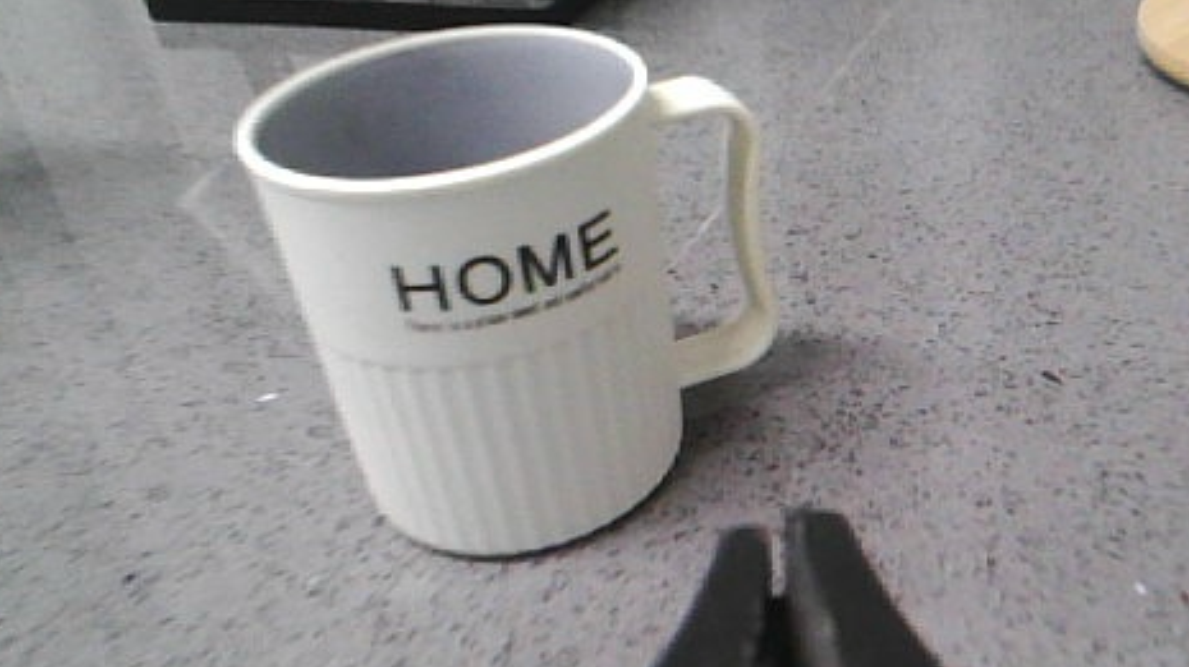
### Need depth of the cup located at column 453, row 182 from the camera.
~22.2cm

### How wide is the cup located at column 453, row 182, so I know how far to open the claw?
~10.4cm

